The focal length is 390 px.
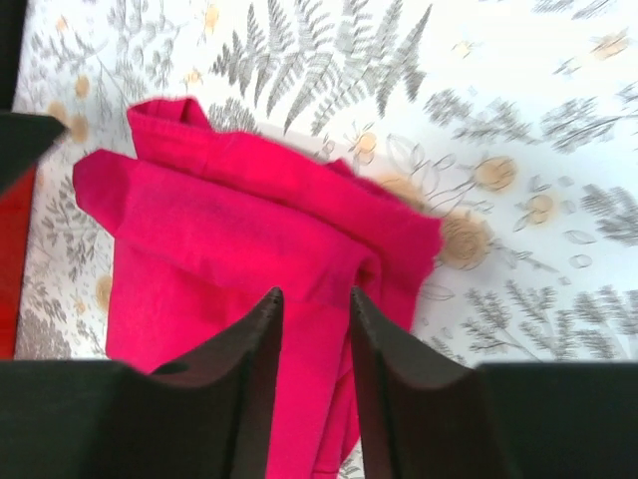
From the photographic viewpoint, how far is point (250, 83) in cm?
26.5

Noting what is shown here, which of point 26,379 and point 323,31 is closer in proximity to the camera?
point 26,379

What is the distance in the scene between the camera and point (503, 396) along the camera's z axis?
0.106 ft

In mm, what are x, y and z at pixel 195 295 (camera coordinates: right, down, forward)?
(-85, 35, 268)

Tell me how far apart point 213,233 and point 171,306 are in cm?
8.7

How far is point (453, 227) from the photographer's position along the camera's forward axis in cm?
20.9

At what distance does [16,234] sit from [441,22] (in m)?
0.46

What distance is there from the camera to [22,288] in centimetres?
45.1

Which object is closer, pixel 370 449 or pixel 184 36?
pixel 370 449

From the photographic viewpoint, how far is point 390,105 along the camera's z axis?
0.721 feet

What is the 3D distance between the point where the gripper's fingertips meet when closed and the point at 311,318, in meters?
0.07

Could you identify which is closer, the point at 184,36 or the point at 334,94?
the point at 334,94

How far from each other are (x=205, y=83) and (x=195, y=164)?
65 mm

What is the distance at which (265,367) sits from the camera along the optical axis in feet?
0.33

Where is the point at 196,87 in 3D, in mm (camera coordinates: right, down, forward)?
(-91, -116, 290)

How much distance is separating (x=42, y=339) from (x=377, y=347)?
0.49 metres

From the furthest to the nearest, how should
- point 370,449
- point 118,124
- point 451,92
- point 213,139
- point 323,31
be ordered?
1. point 118,124
2. point 213,139
3. point 323,31
4. point 451,92
5. point 370,449

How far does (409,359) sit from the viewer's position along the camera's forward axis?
8.0cm

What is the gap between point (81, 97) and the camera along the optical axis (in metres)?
0.36

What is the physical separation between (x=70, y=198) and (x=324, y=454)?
33.9 centimetres

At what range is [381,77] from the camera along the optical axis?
0.22m

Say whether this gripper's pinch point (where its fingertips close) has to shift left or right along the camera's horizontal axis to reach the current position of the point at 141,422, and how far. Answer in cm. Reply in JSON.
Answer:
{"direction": "left", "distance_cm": 1.7}

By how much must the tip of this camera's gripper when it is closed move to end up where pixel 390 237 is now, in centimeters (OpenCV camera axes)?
(3.7, -2.3, 4.8)

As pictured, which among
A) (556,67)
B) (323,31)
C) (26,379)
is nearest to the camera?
(26,379)

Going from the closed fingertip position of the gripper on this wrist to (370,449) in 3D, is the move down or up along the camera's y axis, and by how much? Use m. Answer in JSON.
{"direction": "down", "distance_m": 0.027}

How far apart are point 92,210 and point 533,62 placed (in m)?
0.27

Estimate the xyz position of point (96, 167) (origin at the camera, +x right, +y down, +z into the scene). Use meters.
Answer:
(-0.150, -0.052, 0.262)
